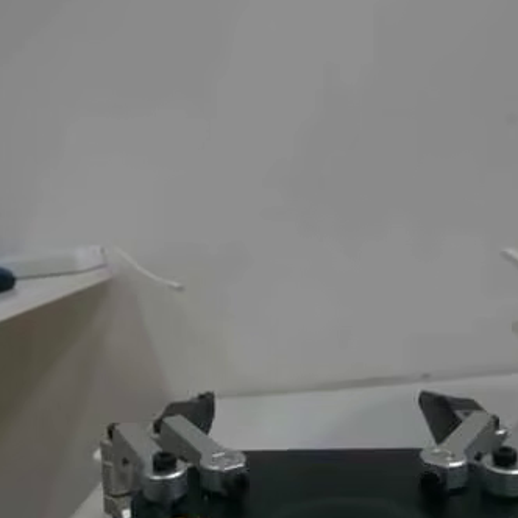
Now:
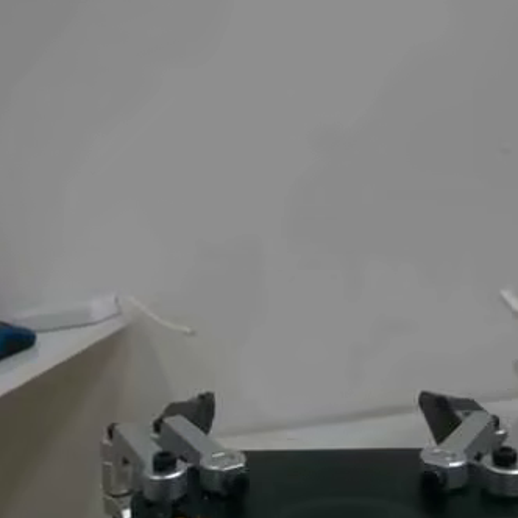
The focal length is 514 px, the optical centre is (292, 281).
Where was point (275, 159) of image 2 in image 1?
[275, 113]
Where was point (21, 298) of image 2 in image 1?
[2, 244]
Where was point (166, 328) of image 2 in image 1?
[152, 283]
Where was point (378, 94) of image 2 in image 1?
[386, 50]
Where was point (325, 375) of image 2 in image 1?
[313, 339]
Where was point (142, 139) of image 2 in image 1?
[137, 83]
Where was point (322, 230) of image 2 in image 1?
[319, 189]
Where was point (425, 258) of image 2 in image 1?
[423, 224]
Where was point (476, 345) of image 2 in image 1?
[469, 317]
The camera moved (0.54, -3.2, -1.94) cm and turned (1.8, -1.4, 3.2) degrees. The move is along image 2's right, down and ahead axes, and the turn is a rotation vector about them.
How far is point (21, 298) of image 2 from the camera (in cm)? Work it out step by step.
Same point in image 1: (2, 244)
Lens distortion: small
Without the rotation = (2, 244) rotated by (-1.8, 1.4, -3.2) degrees = (18, 276)
Disparity in y = 276 − 298 = -22 px
Pixels from centre = 276 − 281 = -5 px
Depth = (focal length × move down − pixels from centre × move ahead) / disparity = (514 × (-3.2) − (-5) × (-1.94)) / (-22) = (-1644.8 − 9.7) / (-22) = -1654.5 / (-22) = 75.2 cm
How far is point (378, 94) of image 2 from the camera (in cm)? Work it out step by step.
Same point in image 1: (386, 50)
Lens distortion: small
Without the rotation = (386, 50) rotated by (-1.8, 1.4, -3.2) degrees = (385, 63)
Disparity in y = 63 − 94 = -31 px
Pixels from centre = 63 − 281 = -218 px
Depth = (focal length × move down − pixels from centre × move ahead) / disparity = (514 × (-3.2) − (-218) × (-1.94)) / (-31) = (-1644.8 − 422.92) / (-31) = -2067.72 / (-31) = 66.7 cm
